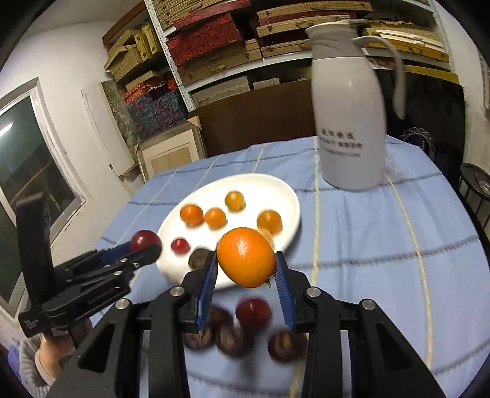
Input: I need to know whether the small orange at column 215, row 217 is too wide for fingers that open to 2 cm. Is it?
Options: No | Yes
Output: Yes
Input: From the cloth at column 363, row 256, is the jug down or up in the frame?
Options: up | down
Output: up
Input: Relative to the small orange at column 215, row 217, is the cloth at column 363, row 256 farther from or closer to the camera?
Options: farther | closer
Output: closer
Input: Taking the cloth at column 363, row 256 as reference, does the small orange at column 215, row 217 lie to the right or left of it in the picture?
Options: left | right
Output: left
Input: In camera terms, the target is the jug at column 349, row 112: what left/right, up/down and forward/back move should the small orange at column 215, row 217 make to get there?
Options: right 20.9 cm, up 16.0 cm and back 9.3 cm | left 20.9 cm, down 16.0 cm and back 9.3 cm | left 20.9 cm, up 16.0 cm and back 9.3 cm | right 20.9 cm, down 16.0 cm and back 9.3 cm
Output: right 20.9 cm, up 16.0 cm and back 9.3 cm
